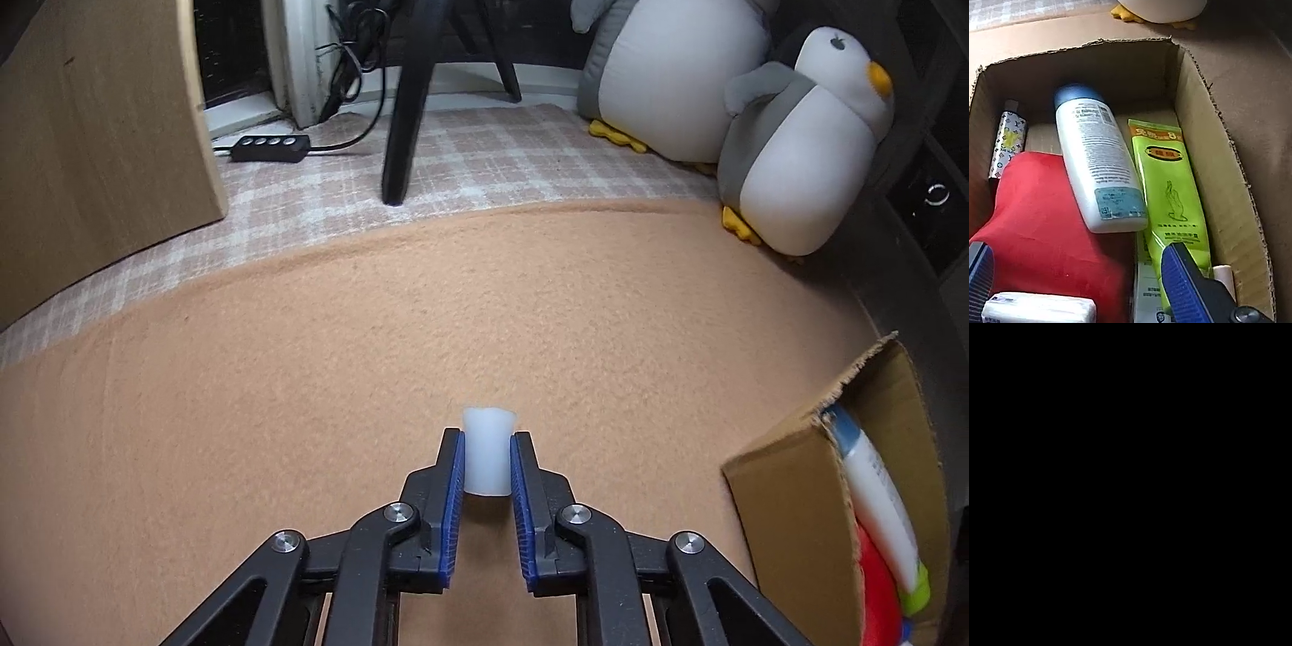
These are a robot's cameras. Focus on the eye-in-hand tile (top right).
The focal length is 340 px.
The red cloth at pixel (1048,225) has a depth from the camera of 0.19 meters.
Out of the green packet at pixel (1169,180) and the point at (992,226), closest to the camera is the point at (992,226).
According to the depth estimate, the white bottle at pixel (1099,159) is 0.21 meters from the camera.
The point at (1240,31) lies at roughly 0.38 meters from the camera.
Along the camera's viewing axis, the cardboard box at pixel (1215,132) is 0.22 meters out.
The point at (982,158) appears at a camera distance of 0.24 meters.
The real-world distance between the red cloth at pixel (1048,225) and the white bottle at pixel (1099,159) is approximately 0.05 meters.
